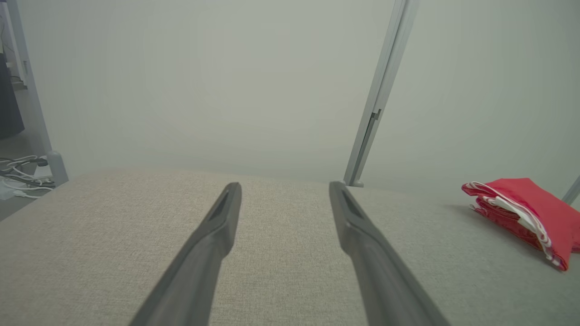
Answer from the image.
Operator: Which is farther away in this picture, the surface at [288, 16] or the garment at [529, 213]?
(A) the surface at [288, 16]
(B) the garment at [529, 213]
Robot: A
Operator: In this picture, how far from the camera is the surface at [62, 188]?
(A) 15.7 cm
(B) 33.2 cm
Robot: B
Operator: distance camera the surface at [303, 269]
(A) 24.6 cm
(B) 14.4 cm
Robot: A
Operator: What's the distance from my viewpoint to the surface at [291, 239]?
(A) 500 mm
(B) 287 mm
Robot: B
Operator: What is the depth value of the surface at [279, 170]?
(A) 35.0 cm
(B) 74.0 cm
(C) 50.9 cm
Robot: B
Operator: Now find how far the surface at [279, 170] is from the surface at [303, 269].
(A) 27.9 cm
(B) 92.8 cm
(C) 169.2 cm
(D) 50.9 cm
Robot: D
